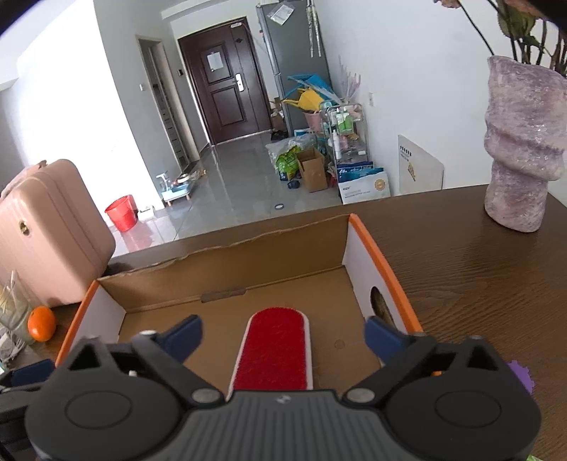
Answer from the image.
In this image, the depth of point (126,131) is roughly 6.6 feet.
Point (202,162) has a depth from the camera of 11.8 feet.
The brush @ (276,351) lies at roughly 0.6 feet from the camera.
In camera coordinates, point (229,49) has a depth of 10.6 feet.
